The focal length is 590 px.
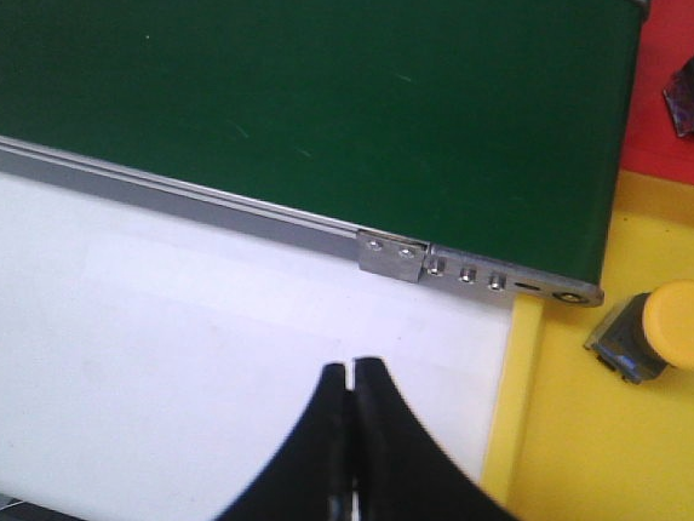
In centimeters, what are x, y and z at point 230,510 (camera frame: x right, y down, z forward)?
(-1.3, 2.8, 6.9)

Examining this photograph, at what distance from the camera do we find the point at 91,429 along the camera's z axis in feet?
1.058

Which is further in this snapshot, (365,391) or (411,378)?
(411,378)

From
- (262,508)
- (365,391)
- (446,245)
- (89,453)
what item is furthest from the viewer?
(89,453)

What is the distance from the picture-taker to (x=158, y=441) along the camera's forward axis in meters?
0.320

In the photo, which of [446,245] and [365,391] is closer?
[365,391]

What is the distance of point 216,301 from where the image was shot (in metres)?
0.339

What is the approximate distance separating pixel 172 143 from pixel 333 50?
9.3 centimetres

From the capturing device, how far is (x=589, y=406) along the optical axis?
0.316 meters

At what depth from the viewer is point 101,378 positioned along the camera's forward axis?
12.95 inches

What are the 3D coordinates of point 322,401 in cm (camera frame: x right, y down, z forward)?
(-0.4, 2.2, 9.5)

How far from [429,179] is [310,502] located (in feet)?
0.742

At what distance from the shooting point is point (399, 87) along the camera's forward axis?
294mm

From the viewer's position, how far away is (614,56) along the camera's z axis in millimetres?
294

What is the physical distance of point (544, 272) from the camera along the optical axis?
0.267m

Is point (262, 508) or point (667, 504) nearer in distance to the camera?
point (262, 508)

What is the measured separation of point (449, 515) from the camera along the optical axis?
0.066 metres

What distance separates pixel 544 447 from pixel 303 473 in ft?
0.874

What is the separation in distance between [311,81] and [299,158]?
4.1 cm

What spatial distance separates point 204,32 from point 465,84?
0.136 meters

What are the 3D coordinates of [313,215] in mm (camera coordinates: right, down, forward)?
(-16, -21, 280)

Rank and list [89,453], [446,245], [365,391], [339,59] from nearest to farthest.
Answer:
[365,391]
[446,245]
[339,59]
[89,453]

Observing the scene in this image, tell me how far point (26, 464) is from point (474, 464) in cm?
23.4
